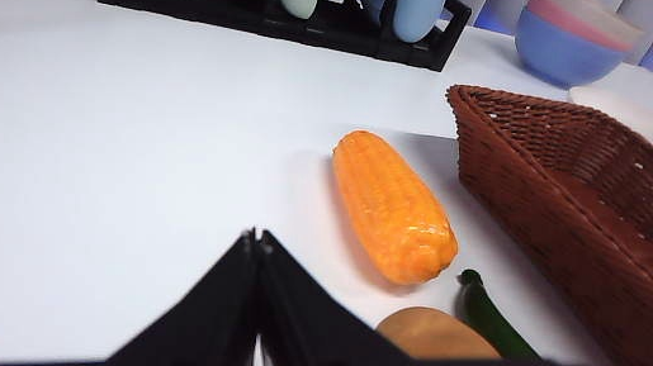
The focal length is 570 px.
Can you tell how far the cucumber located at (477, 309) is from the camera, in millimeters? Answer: 309 millimeters or so.
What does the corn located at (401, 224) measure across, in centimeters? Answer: Roughly 4.9 centimeters.
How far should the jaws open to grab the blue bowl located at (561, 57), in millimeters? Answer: I'd estimate 71 millimeters.
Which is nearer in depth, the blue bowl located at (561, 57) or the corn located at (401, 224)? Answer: The corn is closest.
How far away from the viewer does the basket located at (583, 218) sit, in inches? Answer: About 12.7 inches from the camera.
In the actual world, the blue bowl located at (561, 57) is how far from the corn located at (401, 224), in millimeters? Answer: Roughly 592 millimeters in a straight line.
